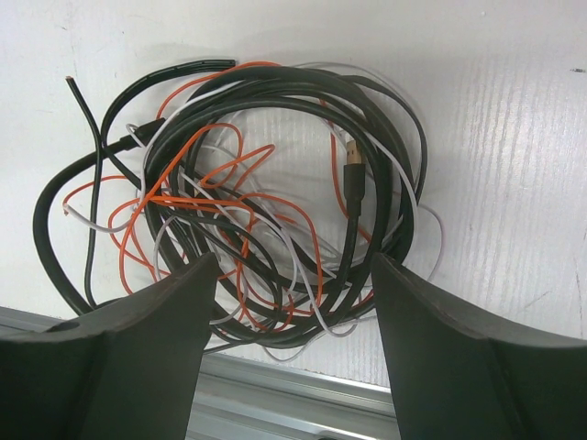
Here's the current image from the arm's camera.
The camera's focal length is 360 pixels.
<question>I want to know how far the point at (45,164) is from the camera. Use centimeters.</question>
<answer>27.4 centimeters.</answer>
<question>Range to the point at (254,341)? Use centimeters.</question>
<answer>Roughly 19.2 centimeters from the viewpoint.</answer>
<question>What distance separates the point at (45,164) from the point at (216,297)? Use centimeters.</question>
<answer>About 16.9 centimeters apart.</answer>
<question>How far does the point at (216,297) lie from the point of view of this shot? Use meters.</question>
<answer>That's 0.248 meters.</answer>
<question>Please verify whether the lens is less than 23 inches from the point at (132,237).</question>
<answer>Yes.</answer>
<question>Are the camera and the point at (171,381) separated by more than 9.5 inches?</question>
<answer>No.</answer>
